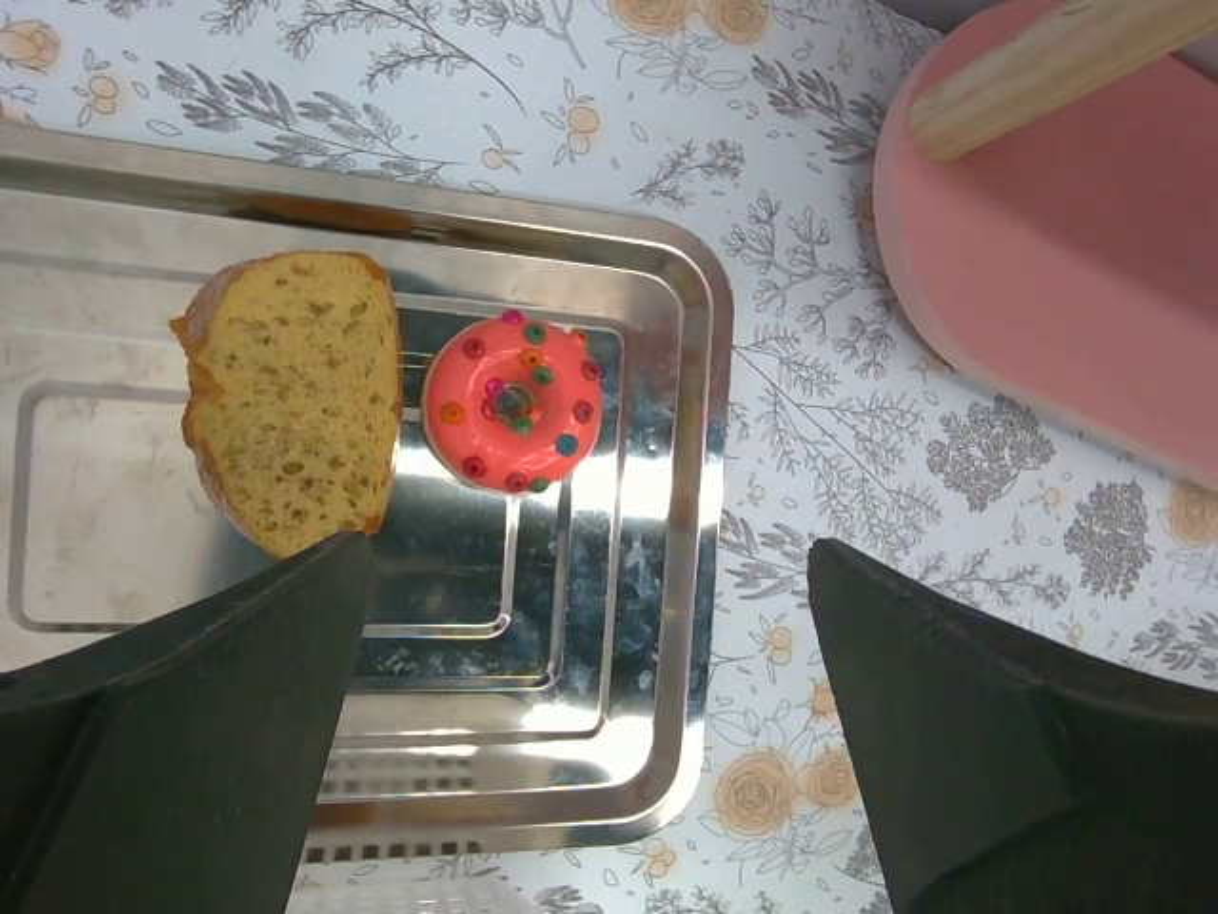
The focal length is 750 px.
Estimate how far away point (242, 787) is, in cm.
9.7
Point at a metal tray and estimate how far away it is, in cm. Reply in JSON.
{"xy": [522, 713], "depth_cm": 30.7}
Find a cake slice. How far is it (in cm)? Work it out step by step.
Pixel: (290, 341)
Opposite edges: (183, 415), (400, 392)
Size in pixels = √((400 - 183)² + (415 - 392)²) = 218 px
True size ≈ 7.4 cm
Depth = focal length × true size / size in pixels = 750 × 7.4 / 218 = 25.5 cm
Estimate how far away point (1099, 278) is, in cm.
34.3
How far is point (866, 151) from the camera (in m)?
0.343
